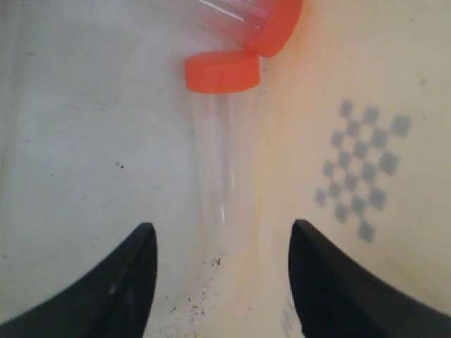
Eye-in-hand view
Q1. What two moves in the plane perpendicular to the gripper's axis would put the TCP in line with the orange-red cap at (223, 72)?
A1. Right: 1 mm; up: 51 mm.

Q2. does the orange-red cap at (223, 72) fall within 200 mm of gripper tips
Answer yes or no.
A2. Yes.

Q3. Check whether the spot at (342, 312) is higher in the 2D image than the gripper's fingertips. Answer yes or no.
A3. No.

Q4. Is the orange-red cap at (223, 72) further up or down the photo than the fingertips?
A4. Up.

